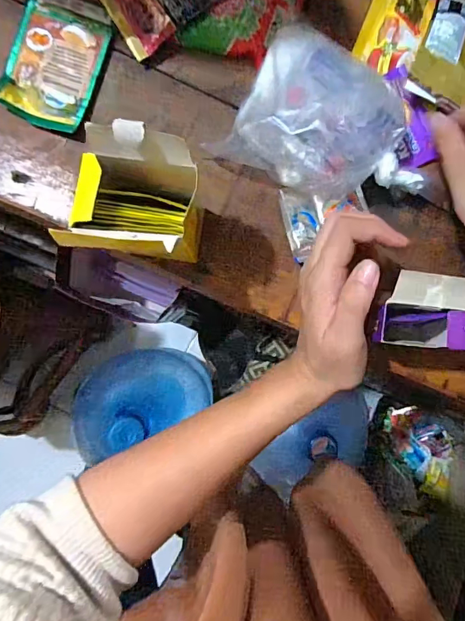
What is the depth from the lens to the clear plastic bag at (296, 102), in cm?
31.2
